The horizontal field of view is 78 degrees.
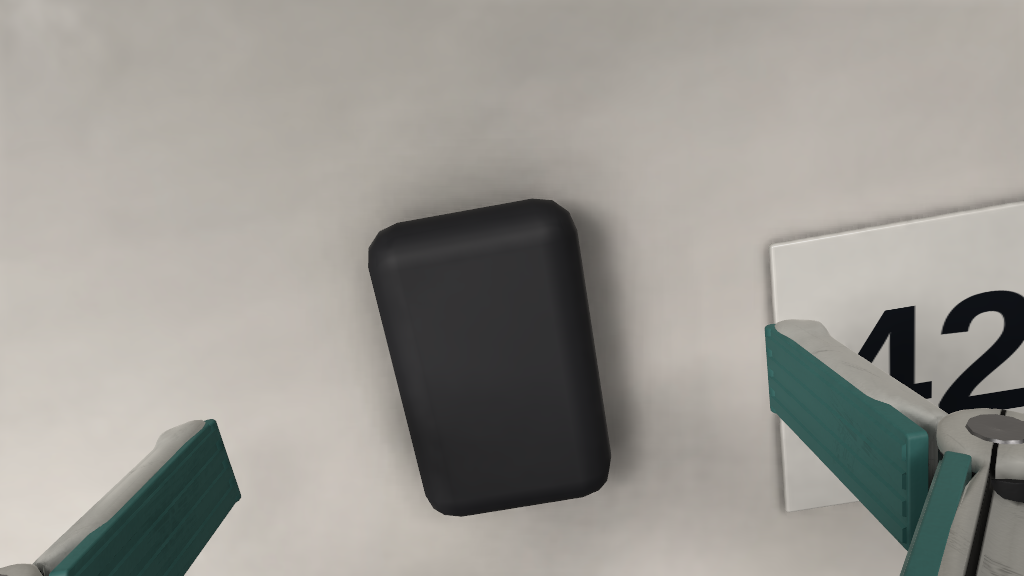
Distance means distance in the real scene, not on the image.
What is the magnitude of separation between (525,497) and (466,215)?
100 mm

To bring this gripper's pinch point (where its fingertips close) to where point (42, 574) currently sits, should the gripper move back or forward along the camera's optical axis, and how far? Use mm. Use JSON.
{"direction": "back", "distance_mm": 52}

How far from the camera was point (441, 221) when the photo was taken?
7.92 inches

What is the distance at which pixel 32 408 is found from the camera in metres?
0.238

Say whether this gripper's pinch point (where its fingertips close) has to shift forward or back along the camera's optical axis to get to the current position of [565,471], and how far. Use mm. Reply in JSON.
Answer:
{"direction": "forward", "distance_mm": 49}

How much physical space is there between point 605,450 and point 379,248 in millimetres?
104

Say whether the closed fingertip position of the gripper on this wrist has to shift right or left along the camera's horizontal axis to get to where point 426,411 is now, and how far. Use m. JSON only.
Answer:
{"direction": "left", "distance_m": 0.024}

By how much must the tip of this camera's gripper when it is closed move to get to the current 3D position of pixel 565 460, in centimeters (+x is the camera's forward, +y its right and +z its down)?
(4.8, 2.3, 2.6)

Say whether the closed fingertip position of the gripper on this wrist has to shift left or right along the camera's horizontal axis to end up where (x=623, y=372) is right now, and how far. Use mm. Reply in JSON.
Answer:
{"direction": "right", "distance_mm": 46}

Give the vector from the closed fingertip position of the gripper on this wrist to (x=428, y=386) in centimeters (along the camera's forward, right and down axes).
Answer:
(3.9, -2.3, -0.1)

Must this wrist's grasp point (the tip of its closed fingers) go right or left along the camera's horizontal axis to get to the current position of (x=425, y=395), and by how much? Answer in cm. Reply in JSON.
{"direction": "left", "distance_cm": 2.4}

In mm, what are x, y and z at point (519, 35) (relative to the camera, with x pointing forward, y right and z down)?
(203, 2, -81)

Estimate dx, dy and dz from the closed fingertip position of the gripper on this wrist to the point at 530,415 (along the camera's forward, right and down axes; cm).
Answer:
(4.3, 1.1, 1.0)

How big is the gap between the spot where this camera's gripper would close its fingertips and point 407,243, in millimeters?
62

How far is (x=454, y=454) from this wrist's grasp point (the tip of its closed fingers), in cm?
5.4

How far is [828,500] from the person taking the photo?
0.248 meters

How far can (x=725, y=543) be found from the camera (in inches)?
10.16

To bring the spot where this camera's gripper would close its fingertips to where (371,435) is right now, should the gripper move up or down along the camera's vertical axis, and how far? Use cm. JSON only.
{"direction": "down", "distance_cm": 2.3}

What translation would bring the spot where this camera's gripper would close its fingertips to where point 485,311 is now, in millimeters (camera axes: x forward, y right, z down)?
(32, -4, -26)

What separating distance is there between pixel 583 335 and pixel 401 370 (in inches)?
2.41
